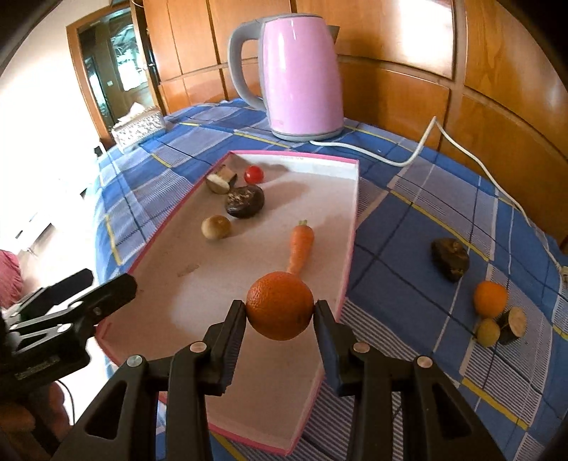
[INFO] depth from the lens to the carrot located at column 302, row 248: 18 cm
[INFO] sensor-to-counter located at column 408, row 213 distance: 22 cm
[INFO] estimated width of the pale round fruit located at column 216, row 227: 3 cm
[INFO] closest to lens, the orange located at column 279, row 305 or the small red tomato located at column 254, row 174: The orange
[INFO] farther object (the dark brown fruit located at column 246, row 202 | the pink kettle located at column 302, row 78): The pink kettle
